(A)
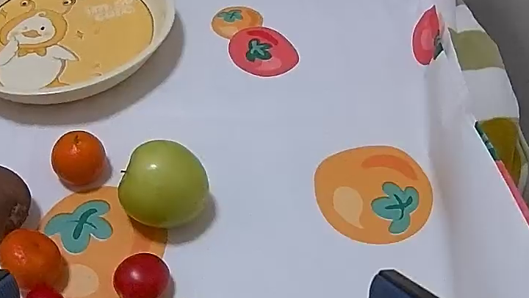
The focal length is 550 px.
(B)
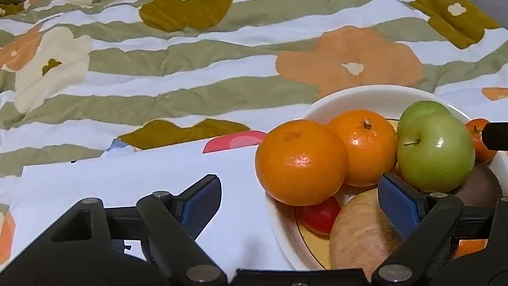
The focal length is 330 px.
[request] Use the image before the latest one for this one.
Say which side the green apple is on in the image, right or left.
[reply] left
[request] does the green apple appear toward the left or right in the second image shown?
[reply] right
